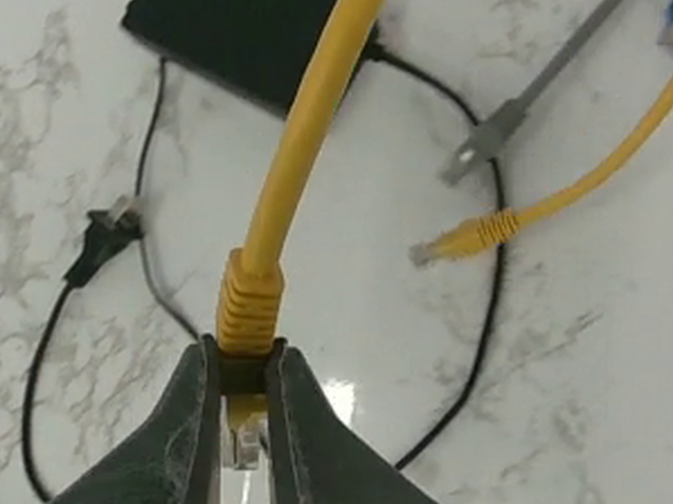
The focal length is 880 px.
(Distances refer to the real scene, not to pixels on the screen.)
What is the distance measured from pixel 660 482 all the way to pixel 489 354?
79 mm

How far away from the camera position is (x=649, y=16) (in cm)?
36.7

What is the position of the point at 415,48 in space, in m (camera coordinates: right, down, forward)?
(0.034, -0.091, 0.397)

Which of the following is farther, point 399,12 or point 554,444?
point 399,12

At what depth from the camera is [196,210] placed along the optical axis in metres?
0.421

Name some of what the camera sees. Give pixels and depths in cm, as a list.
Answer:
- yellow plug (253,302): 13.7 cm

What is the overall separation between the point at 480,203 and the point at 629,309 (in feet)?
0.238

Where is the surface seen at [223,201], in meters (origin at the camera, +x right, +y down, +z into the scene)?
(-0.054, -0.024, 0.417)

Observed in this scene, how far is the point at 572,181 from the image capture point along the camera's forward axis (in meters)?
0.367

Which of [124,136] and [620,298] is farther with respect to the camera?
[124,136]

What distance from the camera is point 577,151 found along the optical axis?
1.208ft

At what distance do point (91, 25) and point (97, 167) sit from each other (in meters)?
0.079

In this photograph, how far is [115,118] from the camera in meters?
0.444

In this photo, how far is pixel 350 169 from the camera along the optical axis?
0.399 m

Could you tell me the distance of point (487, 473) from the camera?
36.2cm

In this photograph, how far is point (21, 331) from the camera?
445 mm

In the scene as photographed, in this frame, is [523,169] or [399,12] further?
[399,12]

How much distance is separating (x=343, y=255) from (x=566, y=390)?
109mm
